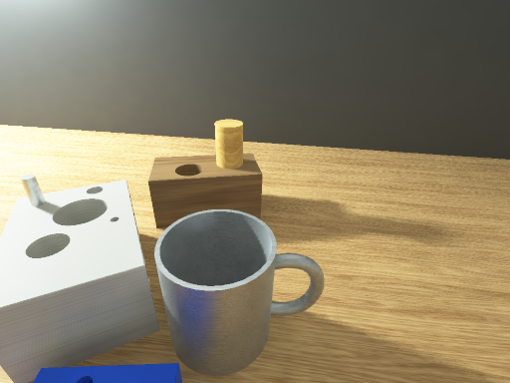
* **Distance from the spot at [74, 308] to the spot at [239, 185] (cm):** 19.1
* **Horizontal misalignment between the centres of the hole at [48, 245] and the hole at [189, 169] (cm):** 15.6
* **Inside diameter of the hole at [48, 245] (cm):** 2.6
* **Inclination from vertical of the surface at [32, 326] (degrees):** 0
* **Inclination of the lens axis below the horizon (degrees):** 30
